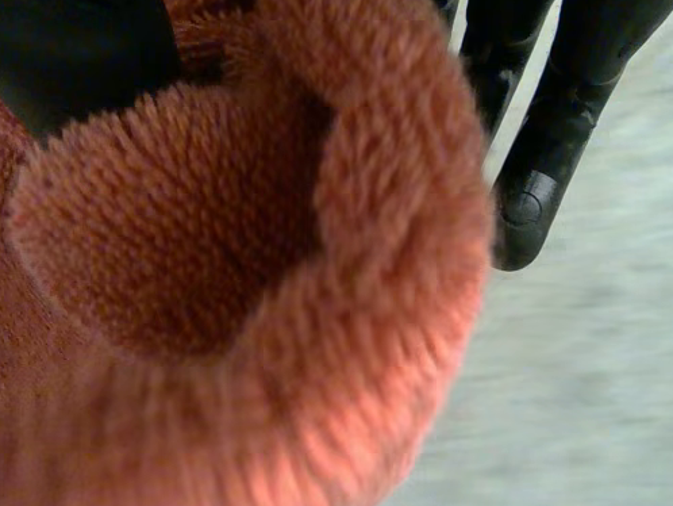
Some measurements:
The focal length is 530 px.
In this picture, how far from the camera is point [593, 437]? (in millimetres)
Around 456 mm.
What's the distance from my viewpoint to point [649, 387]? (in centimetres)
About 45.9 cm.
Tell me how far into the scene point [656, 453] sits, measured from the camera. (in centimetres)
43.9 cm or so.
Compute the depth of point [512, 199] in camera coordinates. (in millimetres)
284 mm.
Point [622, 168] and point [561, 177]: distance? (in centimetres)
Roughly 30.6 cm.
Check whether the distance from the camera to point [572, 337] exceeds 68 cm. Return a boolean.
false
